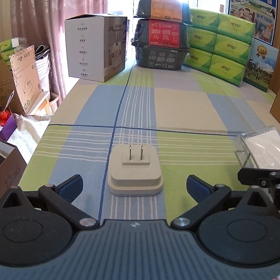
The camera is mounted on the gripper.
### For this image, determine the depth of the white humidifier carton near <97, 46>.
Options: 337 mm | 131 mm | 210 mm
337 mm

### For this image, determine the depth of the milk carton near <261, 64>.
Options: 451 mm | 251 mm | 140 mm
451 mm

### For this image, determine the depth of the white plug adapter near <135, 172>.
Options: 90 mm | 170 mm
170 mm

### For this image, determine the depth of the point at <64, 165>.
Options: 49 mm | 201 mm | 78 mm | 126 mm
201 mm

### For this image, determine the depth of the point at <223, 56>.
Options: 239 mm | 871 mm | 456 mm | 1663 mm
456 mm

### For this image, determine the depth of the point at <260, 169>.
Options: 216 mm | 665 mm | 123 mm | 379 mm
123 mm

